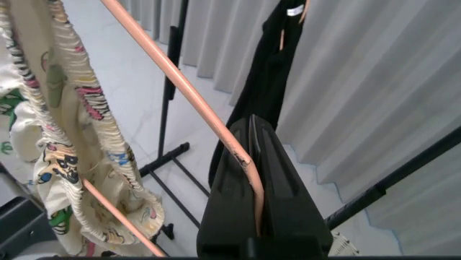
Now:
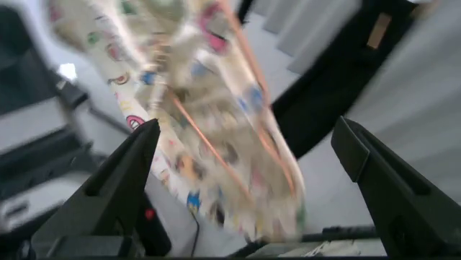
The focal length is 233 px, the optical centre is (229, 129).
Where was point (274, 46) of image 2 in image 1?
[212, 89]
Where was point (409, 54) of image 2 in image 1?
[320, 63]
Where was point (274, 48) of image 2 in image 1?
[212, 90]
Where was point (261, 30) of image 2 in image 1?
[196, 78]
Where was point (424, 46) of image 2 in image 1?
[327, 55]
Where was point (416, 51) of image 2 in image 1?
[324, 60]
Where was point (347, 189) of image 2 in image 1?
[319, 194]
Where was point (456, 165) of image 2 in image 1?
[390, 139]
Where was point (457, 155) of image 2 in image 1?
[387, 130]
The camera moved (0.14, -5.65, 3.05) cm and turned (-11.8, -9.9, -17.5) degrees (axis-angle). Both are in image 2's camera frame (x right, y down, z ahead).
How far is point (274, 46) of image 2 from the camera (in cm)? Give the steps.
In image 1: (212, 89)
Lens distortion: small
Without the rotation = (212, 89) rotated by (11.8, 9.9, 17.5) degrees = (273, 40)
Disparity in y = 40 - 46 = -6 px, too small to triangulate
Depth: about 160.9 cm
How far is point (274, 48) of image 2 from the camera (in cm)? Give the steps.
In image 1: (212, 90)
Lens distortion: small
Without the rotation = (212, 90) rotated by (11.8, 9.9, 17.5) degrees = (273, 41)
Disparity in y = 41 - 48 = -7 px, too small to triangulate
Depth: about 160.4 cm
